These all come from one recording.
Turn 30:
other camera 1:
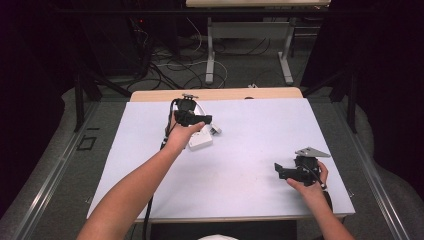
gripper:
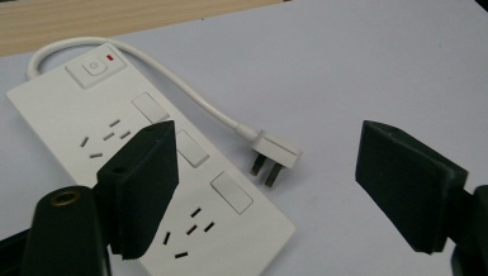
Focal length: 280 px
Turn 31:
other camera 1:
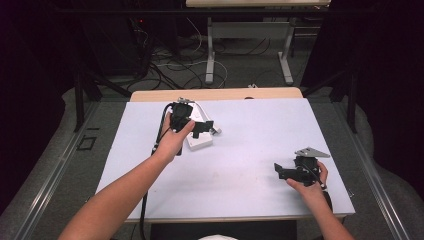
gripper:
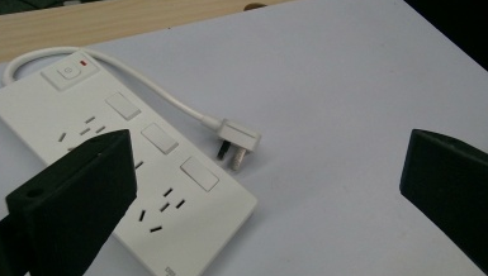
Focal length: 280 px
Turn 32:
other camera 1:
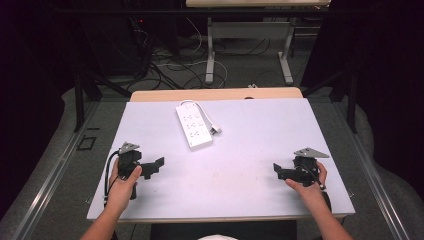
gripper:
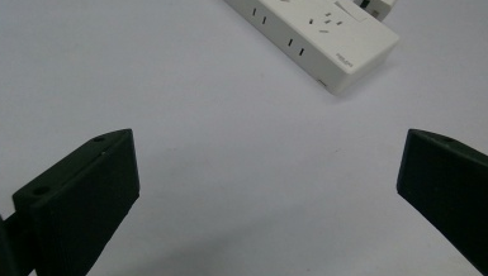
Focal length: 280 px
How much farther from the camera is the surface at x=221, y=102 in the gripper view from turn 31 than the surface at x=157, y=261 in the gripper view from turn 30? 114 millimetres
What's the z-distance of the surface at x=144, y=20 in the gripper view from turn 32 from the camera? 219 millimetres
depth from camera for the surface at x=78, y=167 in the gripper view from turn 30 183 millimetres
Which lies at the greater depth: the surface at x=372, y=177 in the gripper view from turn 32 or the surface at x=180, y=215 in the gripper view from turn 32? the surface at x=372, y=177 in the gripper view from turn 32
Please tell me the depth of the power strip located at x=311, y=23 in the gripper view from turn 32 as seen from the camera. 220 millimetres
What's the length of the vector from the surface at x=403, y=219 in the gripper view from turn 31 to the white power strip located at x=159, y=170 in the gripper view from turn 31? 220 millimetres
